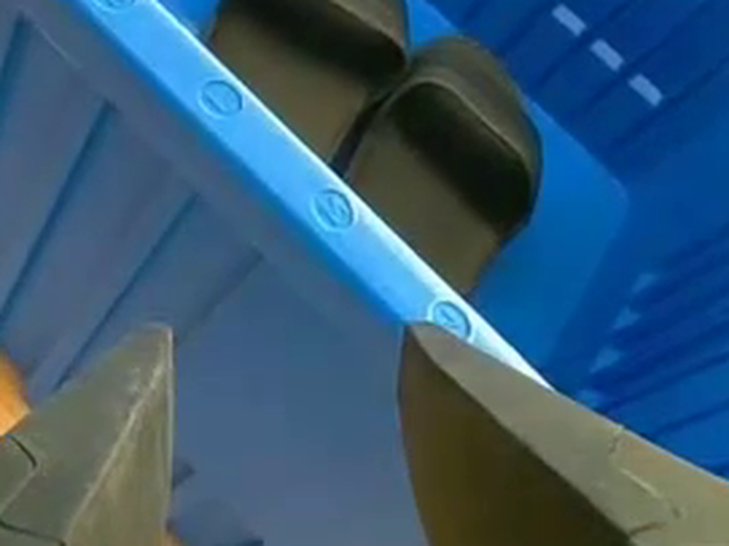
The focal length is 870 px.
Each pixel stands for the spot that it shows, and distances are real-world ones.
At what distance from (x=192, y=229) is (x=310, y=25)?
32.3 cm

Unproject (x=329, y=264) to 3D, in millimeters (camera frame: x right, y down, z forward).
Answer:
(-8, -2, 188)

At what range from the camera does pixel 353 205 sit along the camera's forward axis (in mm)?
192

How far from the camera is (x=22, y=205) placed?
0.260 meters

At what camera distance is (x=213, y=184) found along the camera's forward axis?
0.634ft

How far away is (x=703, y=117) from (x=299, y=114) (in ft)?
0.930

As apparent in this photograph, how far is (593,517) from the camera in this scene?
6.8cm

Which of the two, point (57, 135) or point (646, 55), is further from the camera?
point (646, 55)

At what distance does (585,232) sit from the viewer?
0.598 metres

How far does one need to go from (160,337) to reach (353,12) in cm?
44.5

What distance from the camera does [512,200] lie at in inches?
21.71

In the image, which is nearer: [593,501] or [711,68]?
[593,501]

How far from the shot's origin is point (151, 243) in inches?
9.08

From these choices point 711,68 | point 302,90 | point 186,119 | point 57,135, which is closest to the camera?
point 186,119

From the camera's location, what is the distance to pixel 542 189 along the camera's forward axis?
1.965 ft

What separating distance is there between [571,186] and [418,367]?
21.16 inches

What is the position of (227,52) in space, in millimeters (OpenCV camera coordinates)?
(-75, -121, 468)

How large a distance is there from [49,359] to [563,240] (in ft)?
1.195

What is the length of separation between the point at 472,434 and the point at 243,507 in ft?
0.715

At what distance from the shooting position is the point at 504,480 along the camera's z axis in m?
0.082

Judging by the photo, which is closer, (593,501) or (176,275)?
(593,501)

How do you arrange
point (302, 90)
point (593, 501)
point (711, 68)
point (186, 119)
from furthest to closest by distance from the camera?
point (711, 68)
point (302, 90)
point (186, 119)
point (593, 501)

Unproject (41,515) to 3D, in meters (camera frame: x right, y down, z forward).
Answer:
(-0.023, 0.017, 0.060)
